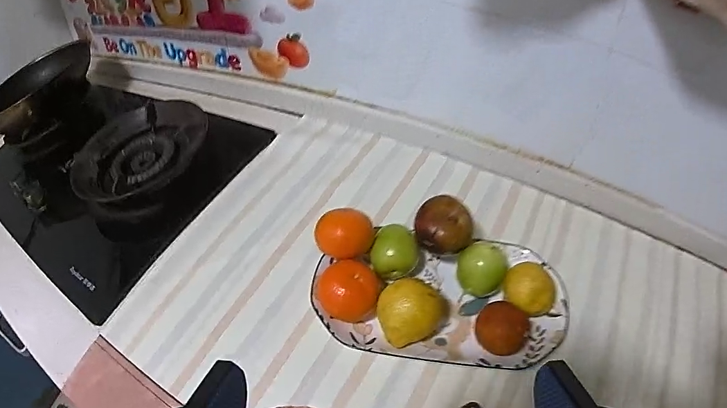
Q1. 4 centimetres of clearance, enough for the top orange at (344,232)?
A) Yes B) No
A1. B)

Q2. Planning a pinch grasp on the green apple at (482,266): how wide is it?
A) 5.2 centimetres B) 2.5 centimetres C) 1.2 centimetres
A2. A)

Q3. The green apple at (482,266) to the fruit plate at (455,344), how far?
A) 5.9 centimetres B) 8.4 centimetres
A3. B)

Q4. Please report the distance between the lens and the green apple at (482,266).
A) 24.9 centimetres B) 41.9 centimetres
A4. B)

